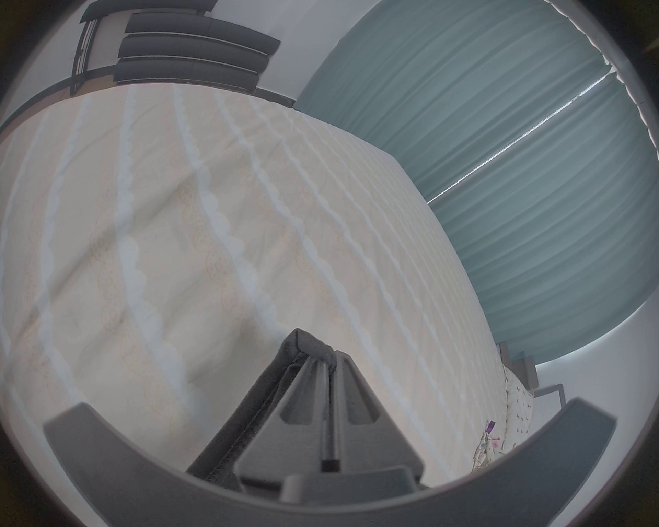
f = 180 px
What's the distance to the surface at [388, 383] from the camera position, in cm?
From the lens, the surface at [388, 383] is about 17.4 centimeters away.
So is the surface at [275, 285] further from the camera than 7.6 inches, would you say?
No
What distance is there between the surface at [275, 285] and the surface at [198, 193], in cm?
The distance separating the surface at [275, 285] and the surface at [198, 193] is roughly 11.0 centimeters.
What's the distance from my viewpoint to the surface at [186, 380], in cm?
From where the picture was taken, the surface at [186, 380] is about 7.8 centimeters away.
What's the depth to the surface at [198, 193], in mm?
From where the picture was taken, the surface at [198, 193] is about 133 millimeters away.
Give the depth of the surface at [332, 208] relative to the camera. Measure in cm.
The distance between the lens and the surface at [332, 208] is 25.2 centimeters.
